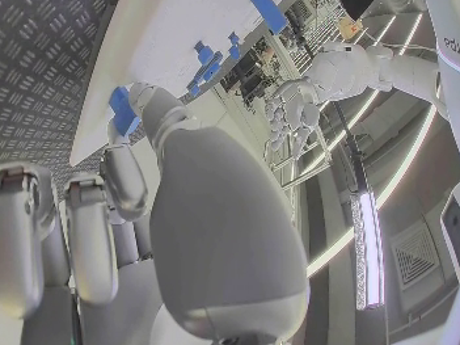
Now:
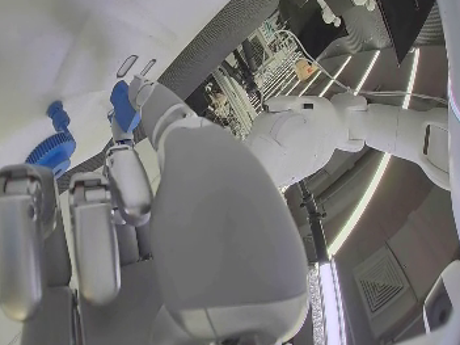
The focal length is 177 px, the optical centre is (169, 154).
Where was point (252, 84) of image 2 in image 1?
[301, 38]
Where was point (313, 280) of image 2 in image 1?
[355, 207]
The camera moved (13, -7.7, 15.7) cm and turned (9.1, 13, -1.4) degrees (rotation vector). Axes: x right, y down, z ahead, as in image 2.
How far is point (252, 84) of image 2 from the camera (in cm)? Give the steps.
Same point in image 1: (301, 38)
Lens distortion: too large to triangulate
Depth ≈ 68.0 cm
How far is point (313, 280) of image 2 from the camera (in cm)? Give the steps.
Same point in image 1: (355, 207)
Lens distortion: too large to triangulate
Depth ≈ 44.2 cm
